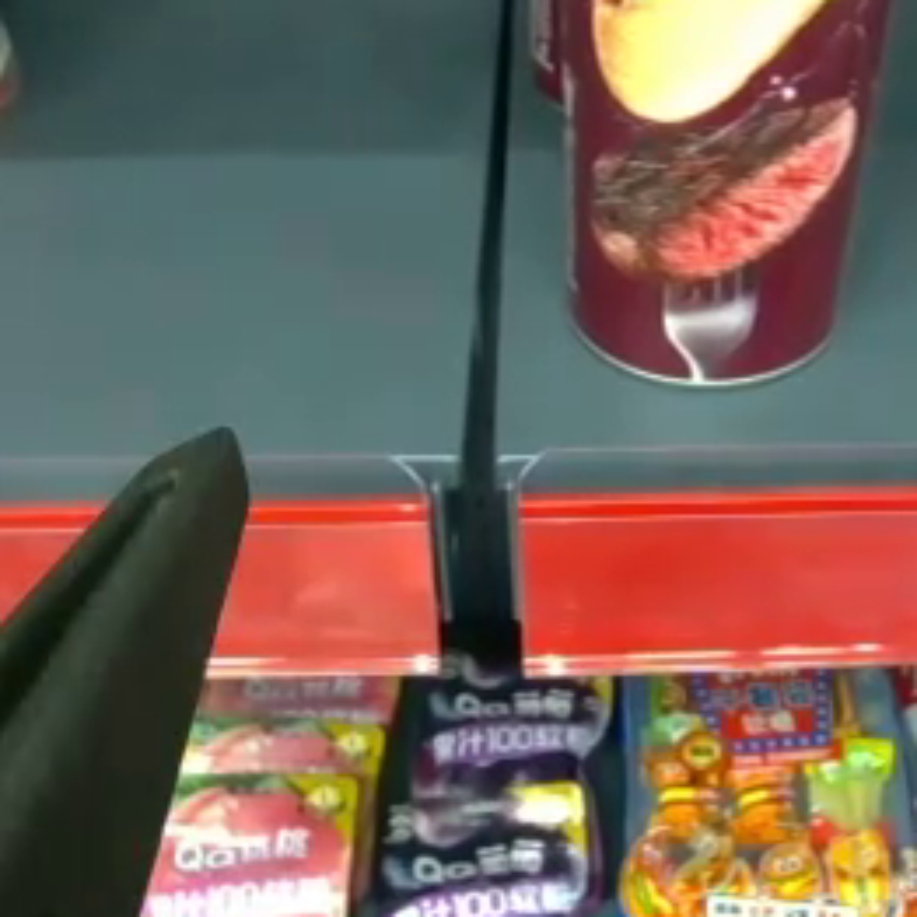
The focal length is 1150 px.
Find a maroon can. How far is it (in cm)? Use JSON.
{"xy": [722, 19], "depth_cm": 20.6}
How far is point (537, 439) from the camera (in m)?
0.252
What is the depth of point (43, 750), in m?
0.083
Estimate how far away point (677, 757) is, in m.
0.625
